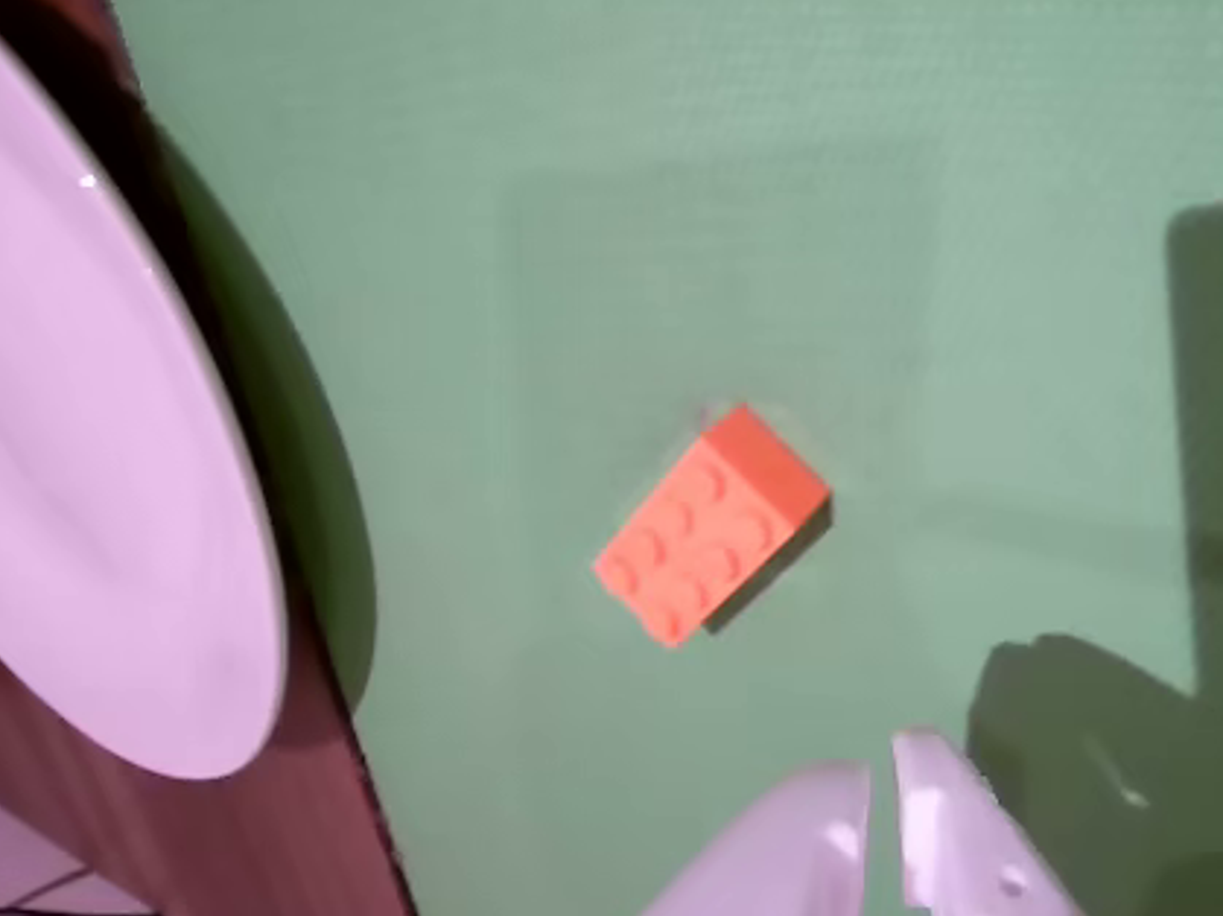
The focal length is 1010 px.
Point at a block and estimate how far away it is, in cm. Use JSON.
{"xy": [710, 523], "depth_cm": 13.7}
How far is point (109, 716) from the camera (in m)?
0.26
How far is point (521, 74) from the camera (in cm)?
13.6
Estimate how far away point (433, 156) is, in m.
0.15
